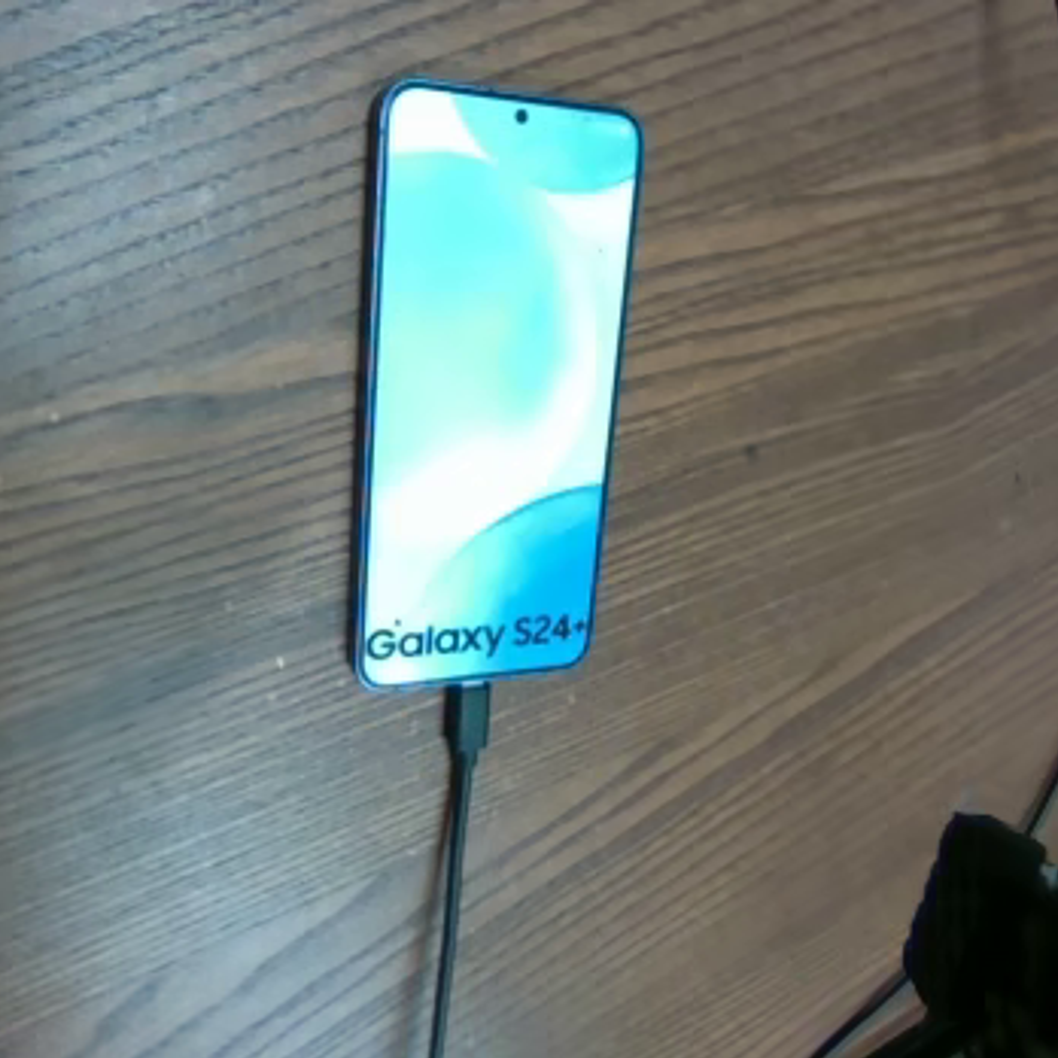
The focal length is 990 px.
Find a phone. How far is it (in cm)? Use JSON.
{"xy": [506, 168], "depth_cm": 24.9}
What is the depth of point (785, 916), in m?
0.39
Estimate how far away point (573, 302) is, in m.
0.27
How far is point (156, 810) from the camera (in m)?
0.27
